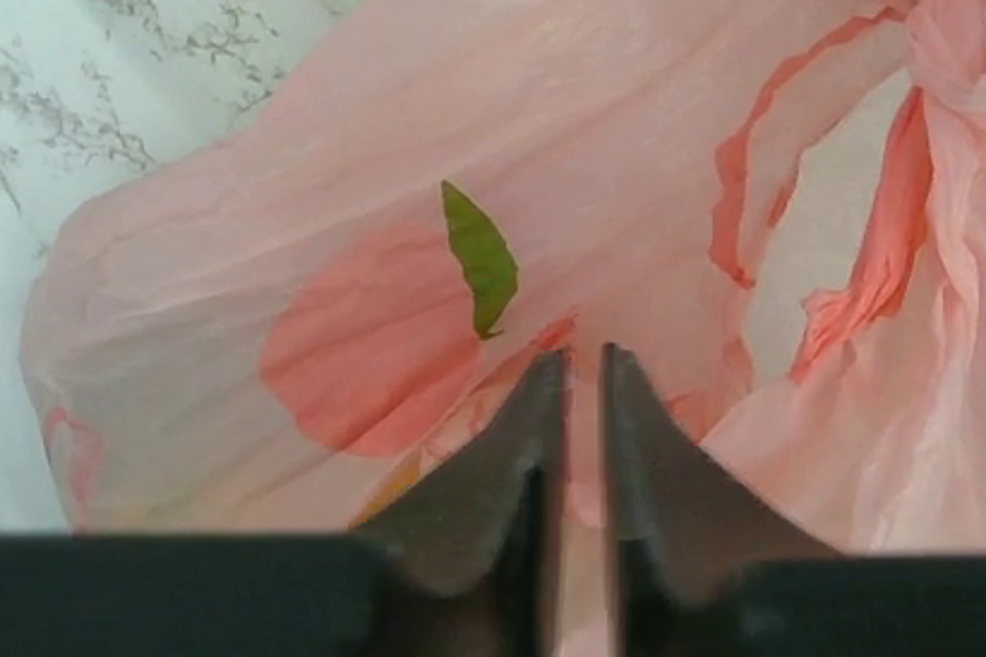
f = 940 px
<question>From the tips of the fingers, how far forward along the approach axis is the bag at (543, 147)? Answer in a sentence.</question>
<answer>The remaining forward travel before the fingers are even with the bag at (543, 147) is 82 millimeters.</answer>
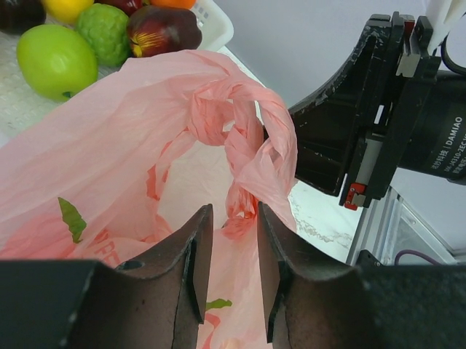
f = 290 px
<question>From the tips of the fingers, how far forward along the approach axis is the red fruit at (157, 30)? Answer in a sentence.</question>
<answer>The remaining forward travel before the fingers are even with the red fruit at (157, 30) is 245 millimeters.</answer>
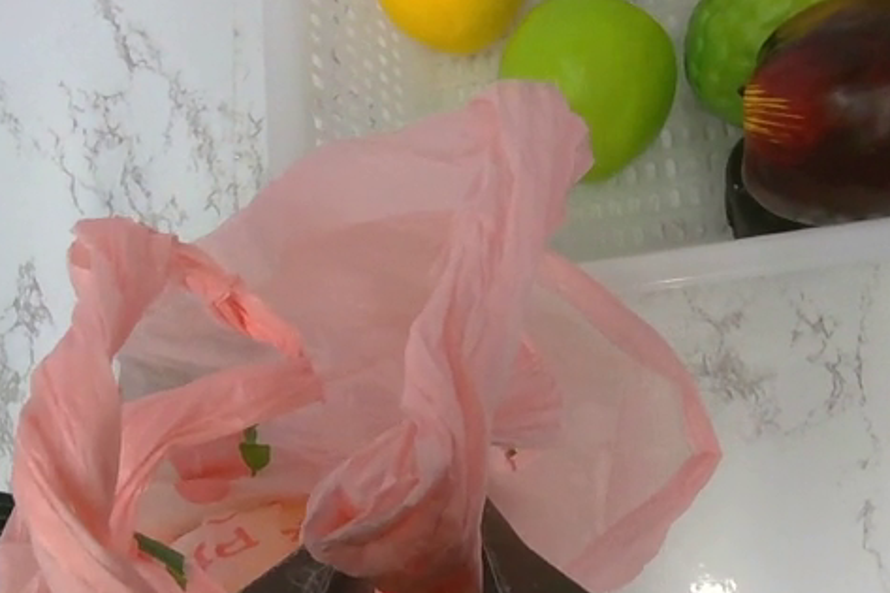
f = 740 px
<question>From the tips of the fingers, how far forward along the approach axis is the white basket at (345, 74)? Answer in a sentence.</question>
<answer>The remaining forward travel before the fingers are even with the white basket at (345, 74) is 258 millimeters.</answer>
